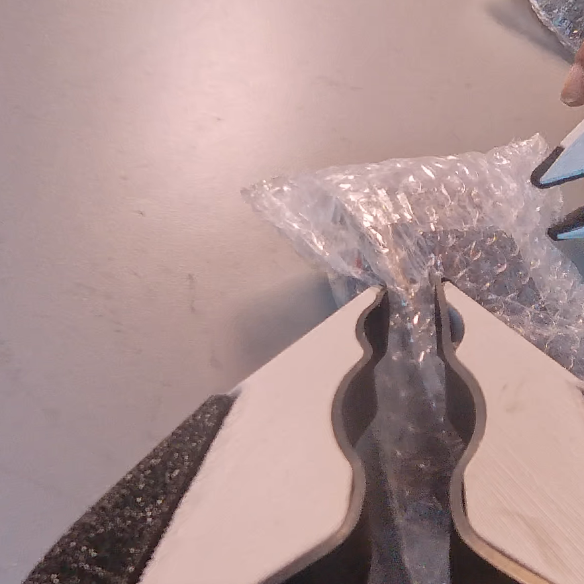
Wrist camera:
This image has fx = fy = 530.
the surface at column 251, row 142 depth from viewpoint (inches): 8.4
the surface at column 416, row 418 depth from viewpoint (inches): 5.5
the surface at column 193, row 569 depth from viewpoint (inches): 2.7
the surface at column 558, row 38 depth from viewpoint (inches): 12.0
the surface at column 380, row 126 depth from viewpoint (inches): 9.2
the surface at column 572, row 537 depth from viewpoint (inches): 2.4
